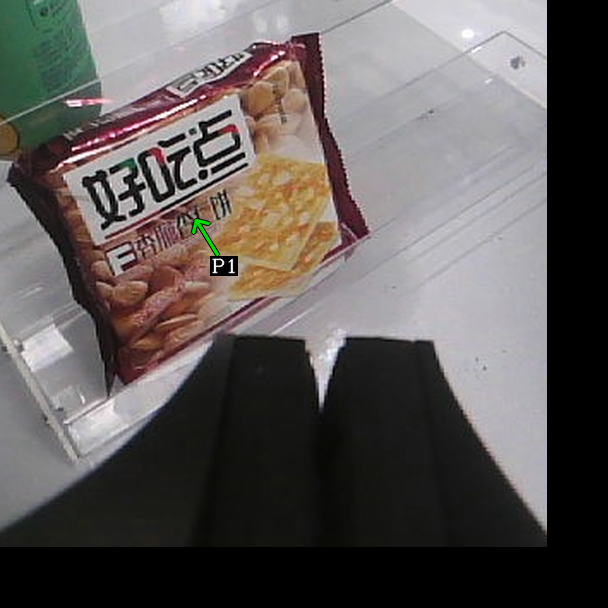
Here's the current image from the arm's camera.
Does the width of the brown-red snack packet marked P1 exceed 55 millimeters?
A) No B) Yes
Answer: B)
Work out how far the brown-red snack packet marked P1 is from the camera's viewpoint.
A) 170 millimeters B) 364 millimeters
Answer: B)
